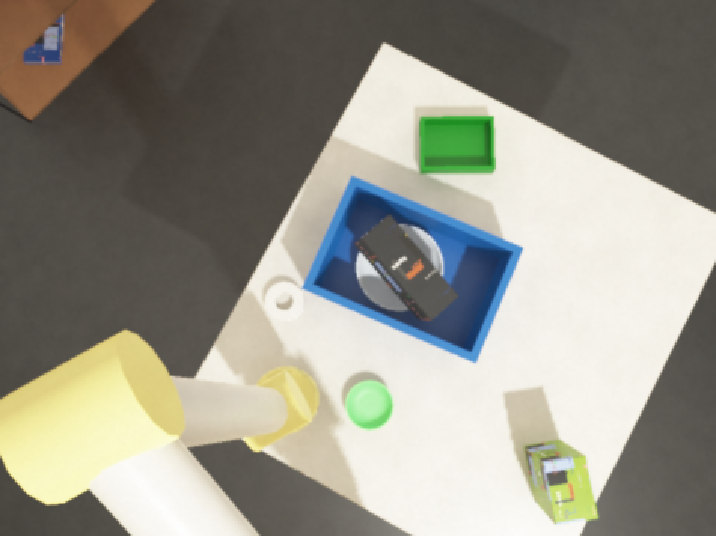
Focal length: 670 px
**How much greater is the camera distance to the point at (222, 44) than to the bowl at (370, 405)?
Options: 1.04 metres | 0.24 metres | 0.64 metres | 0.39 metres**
1.04 metres

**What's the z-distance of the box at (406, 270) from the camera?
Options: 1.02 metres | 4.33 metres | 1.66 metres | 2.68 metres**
1.02 metres

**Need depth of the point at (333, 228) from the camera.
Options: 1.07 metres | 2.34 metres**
1.07 metres

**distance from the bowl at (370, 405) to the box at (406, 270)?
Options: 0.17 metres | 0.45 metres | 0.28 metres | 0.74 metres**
0.28 metres

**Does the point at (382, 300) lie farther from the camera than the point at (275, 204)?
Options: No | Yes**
No

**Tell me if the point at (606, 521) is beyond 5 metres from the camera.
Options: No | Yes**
No

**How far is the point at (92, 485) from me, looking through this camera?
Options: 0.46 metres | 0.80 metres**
0.46 metres

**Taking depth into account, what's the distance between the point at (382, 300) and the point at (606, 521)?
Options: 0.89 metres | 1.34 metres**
1.34 metres

